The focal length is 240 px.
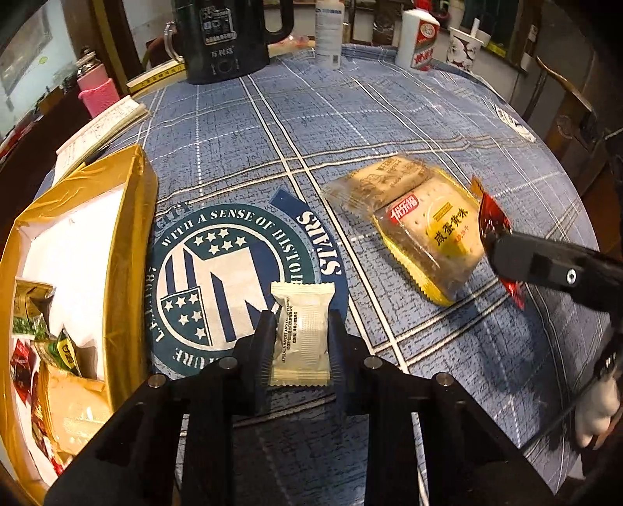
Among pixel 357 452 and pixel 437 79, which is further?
pixel 437 79

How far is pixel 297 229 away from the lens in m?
0.157

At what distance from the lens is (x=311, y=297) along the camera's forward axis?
0.422ft

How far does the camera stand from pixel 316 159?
0.190 meters

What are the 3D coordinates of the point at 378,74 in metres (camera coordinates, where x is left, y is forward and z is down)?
(-0.134, 0.308, -0.309)

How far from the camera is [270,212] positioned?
164 millimetres

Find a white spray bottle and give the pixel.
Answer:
[329,30]

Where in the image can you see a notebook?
(101, 129)

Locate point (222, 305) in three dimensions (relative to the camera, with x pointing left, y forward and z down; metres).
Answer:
(0.045, 0.132, 0.029)

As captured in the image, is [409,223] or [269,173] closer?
[409,223]

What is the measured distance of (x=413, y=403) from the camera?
0.204ft

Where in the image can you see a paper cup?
(465,48)

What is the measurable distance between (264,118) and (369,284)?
0.665 ft

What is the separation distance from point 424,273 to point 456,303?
0.035 metres

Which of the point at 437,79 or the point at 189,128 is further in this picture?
the point at 437,79

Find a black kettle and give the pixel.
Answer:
[226, 35]

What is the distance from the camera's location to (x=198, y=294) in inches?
5.32

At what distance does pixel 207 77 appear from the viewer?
0.290m

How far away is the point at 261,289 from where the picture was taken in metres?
0.137

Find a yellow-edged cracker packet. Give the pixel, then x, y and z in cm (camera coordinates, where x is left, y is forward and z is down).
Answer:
(422,230), at (-7.5, 13.4, -1.6)

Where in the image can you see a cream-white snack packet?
(301,334)

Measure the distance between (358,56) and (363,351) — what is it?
509mm

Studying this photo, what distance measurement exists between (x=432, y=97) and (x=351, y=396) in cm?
41.2
